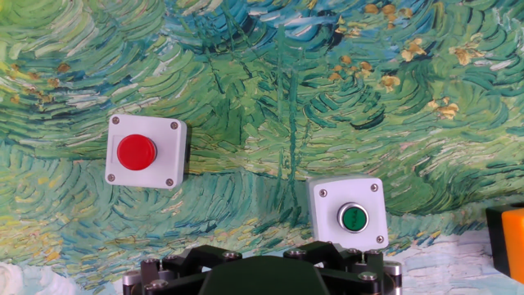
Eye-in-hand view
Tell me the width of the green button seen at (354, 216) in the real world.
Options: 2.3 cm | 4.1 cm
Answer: 2.3 cm
